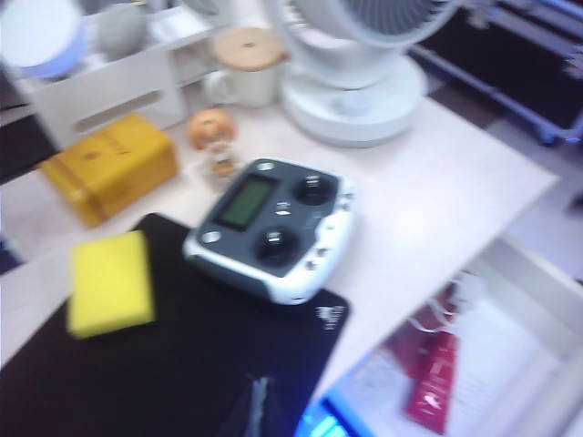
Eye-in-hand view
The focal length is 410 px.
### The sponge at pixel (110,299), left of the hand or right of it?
Left.

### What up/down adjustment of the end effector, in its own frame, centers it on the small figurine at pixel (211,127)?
5.7 centimeters down.

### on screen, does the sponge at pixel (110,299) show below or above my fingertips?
Above.

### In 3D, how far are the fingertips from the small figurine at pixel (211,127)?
41.2 centimeters.

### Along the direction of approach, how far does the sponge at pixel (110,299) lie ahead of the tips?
24.8 centimeters.

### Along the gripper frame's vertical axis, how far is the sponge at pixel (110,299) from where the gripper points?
18.4 centimeters down.

